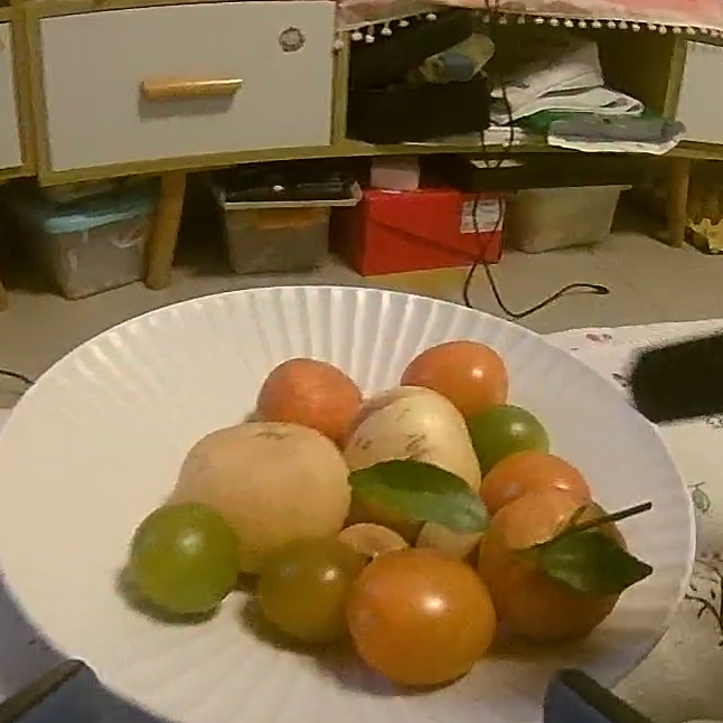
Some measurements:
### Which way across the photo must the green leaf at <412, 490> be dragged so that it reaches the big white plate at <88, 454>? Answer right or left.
left

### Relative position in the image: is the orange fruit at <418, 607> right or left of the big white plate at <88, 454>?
right

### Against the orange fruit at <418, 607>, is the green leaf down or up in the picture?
up

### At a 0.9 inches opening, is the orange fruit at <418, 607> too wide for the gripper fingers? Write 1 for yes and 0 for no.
1

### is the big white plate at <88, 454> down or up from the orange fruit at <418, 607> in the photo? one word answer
up

